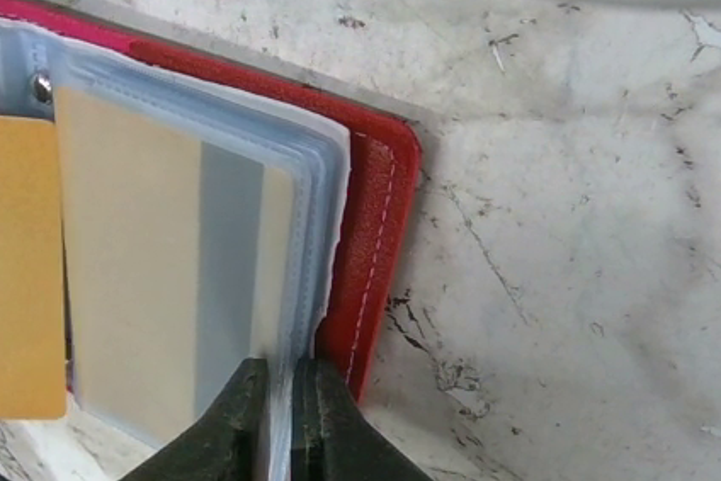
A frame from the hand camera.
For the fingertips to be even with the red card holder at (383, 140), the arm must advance 16 mm.
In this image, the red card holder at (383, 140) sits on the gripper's right.
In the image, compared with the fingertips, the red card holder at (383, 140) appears higher.
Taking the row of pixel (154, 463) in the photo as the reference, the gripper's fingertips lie above it.
